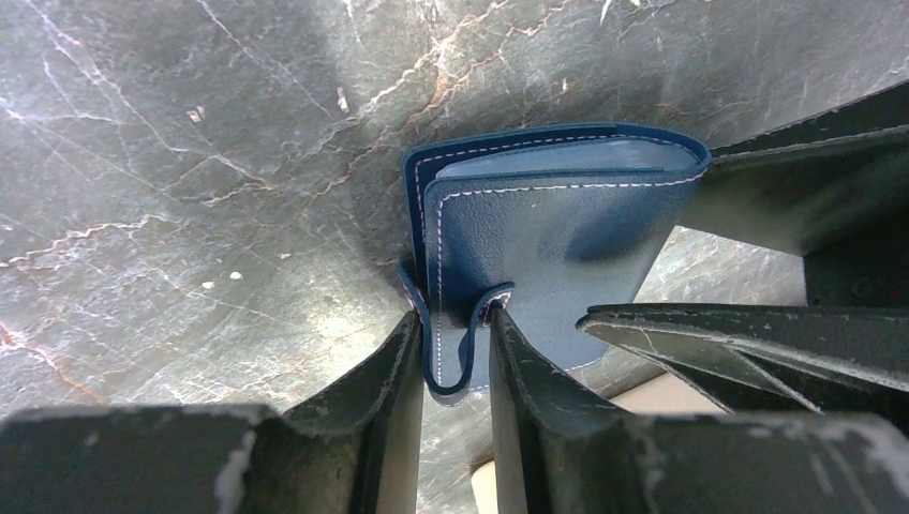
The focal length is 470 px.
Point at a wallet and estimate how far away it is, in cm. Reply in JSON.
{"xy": [547, 203], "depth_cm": 11.3}
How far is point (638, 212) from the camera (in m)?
0.123
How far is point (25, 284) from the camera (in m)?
0.105
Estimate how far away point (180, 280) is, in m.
0.119
